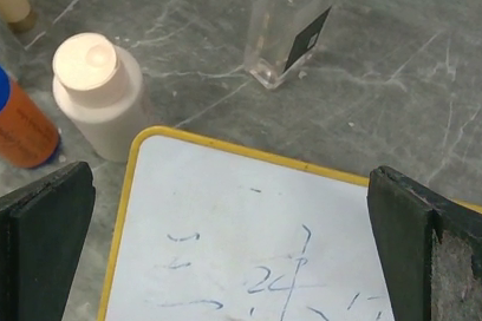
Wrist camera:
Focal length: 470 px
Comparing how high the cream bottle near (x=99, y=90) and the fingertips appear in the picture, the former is higher.
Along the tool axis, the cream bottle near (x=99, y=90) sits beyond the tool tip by 143 millimetres.
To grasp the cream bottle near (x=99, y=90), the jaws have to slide left.
